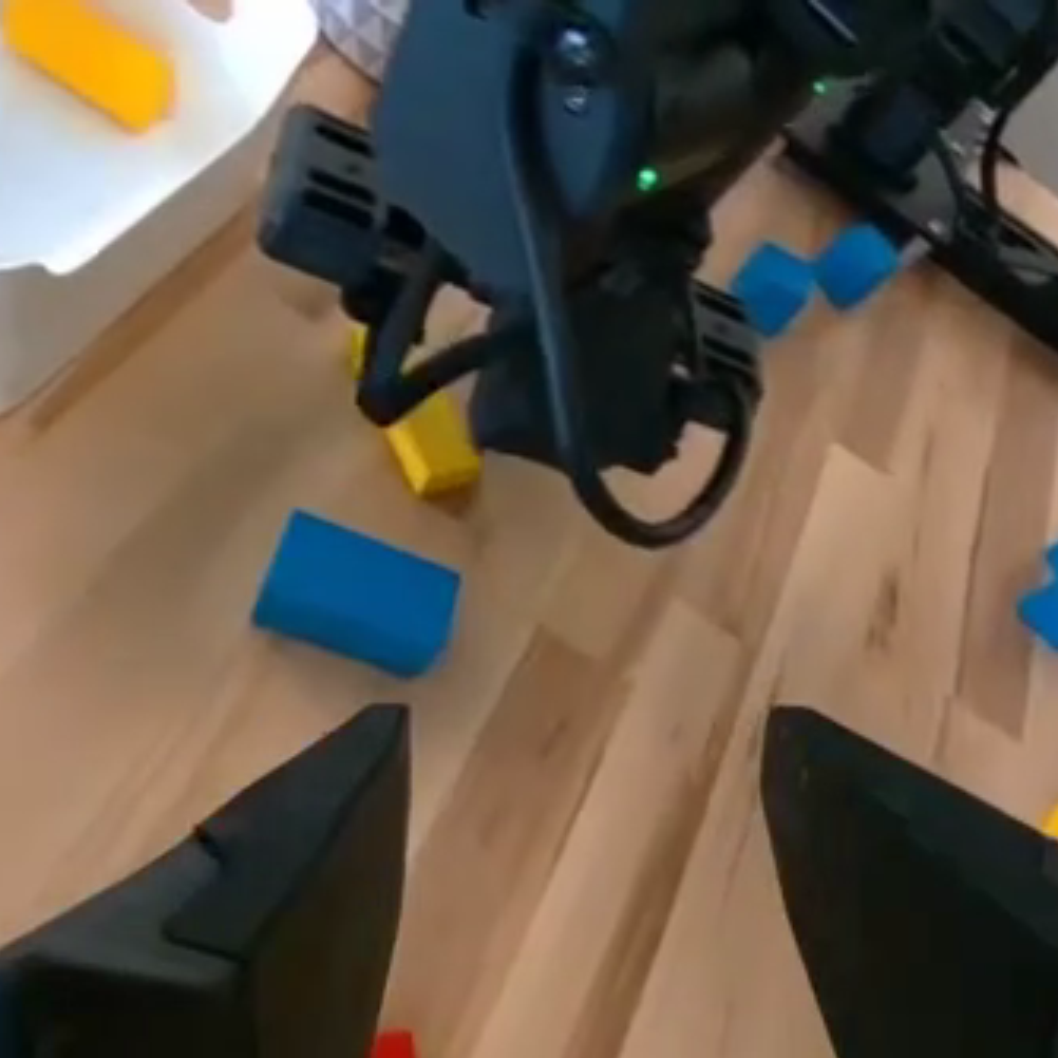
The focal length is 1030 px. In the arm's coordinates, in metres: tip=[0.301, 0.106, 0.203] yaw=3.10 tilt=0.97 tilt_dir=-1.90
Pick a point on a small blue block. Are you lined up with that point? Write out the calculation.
Small blue block: at (359, 597)
Where the gripper would land if it went straight down: (242, 1046)
Error right in the picture ≈ 0.013 m
Error up in the picture ≈ 0.130 m
Picture right, in the arm's axes = (cos(yaw), sin(yaw)) = (cos(3.10), sin(3.10)) = (-0.999, 0.042)
Picture up, in the arm's axes = (-sin(yaw), cos(yaw)) = (-0.042, -0.999)
Move = error right × picture right + error up × picture up = 0.013 × (-0.999, 0.042) + 0.130 × (-0.042, -0.999) = (-0.018, -0.129) m
Target = tip + move = (0.301, 0.106) + (-0.018, -0.129) = (0.283, -0.023) m
Length of the move = √((-0.018)² + (-0.129)²) = 0.130 m
Lined up (within 0.02 m)? 0.130 ≥ 0.02, so no
